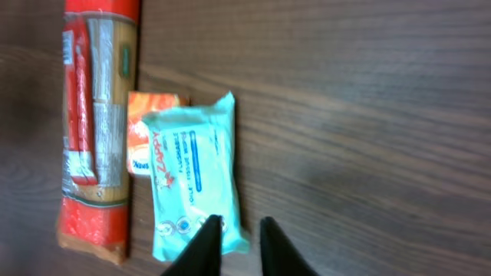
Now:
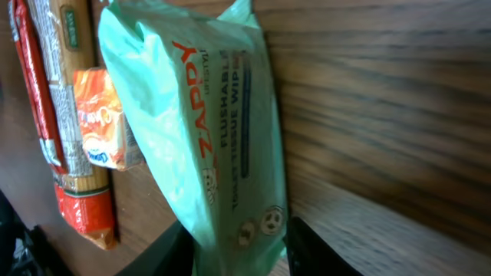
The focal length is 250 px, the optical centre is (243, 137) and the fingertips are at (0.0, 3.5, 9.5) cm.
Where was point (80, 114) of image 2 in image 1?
[134, 128]
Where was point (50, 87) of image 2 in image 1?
[94, 105]
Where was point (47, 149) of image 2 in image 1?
[83, 160]
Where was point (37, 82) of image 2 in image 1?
[84, 99]
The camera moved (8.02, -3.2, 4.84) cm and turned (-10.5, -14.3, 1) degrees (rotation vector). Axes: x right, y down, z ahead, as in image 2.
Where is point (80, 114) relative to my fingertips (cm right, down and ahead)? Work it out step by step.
In image 1: (134, 128)
Lens distortion: small
Corrected for the turn = (134, 128) rotated by (10.5, 14.3, -1) degrees = (200, 85)
Disparity in x = 200 − 80 = 120 px
Pixels from centre = 200 − 243 = -43 px
Depth = (focal length × move right − pixels from centre × move ahead) ÷ disparity = (250 × 8.02 − (-43) × 4.84) ÷ 120 = (2005 − (-208.12)) ÷ 120 = 2213.12 ÷ 120 = 18.4 cm
Right of the camera = (x − centre x) × depth ÷ focal length = (80 − 243) × 18.4 ÷ 250 = -12.0 cm
Down from the camera = (y − centre y) × depth ÷ focal length = (114 − 137) × 18.4 ÷ 250 = -1.7 cm
Offset = (right, down, depth) − fingertips = (-12.0, -1.7, 18.4) − (0.0, 3.5, 9.5) = (-12.0, -5.2, 8.9) cm
If I closed now, would that point be between the fingertips? no
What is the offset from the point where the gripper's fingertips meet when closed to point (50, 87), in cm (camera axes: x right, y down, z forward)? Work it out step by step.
In image 1: (94, 105)
Lens distortion: small
Corrected for the turn = (94, 105) rotated by (10.5, 14.3, -1) degrees = (164, 65)
Disparity in x = 164 − 50 = 114 px
Pixels from centre = 164 − 243 = -79 px
Depth = (focal length × move right − pixels from centre × move ahead) ÷ disparity = (250 × 8.02 − (-79) × 4.84) ÷ 114 = (2005 − (-382.36)) ÷ 114 = 2387.36 ÷ 114 = 20.9 cm
Right of the camera ≈ -16.4 cm
Down from the camera ≈ -4.2 cm
Offset = (right, down, depth) − fingertips = (-16.4, -4.2, 20.9) − (0.0, 3.5, 9.5) = (-16.4, -7.7, 11.4) cm
If I closed now, would that point be between the fingertips? no
